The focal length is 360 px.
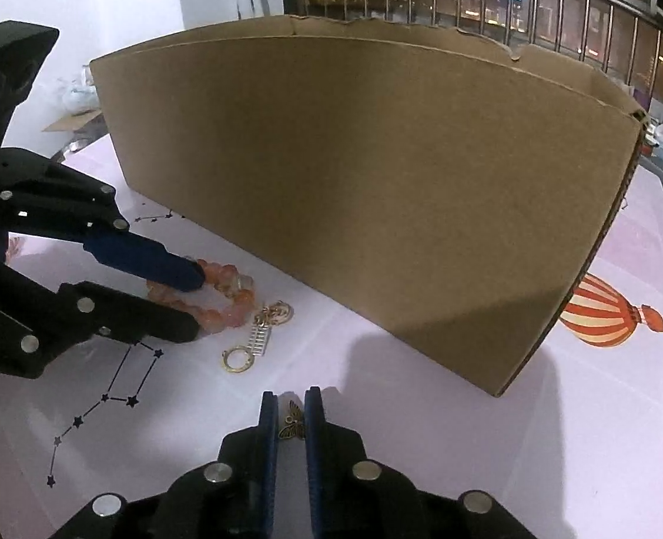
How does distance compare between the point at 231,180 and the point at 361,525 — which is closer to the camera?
the point at 361,525

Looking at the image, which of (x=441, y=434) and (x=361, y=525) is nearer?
(x=361, y=525)

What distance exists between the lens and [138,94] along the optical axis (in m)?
0.17

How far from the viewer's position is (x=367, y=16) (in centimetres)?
194.5

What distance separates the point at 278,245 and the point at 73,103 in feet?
4.59

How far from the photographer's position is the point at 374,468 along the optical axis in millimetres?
75

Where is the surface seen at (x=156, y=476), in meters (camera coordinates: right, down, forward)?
(-0.062, 0.074, 0.103)

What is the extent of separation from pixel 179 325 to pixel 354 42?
0.12 meters

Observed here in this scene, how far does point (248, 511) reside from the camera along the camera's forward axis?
0.06 metres

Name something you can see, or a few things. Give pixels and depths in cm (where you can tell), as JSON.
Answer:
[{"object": "small butterfly charm", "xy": [293, 424], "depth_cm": 12.3}, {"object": "cardboard box", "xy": [381, 191], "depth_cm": 11.2}, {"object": "drawn balloon", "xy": [610, 318]}, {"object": "pink table", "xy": [586, 456]}]

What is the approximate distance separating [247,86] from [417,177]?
68 mm

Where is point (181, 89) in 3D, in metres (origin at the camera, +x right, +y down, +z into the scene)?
(-0.063, -0.083, 0.138)

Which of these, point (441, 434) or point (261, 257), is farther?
point (261, 257)

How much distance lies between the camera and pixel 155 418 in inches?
4.76

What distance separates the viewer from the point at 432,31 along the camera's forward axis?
0.791 feet

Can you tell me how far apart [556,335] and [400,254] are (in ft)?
0.33

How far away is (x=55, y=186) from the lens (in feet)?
0.45

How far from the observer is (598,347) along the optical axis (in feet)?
0.48
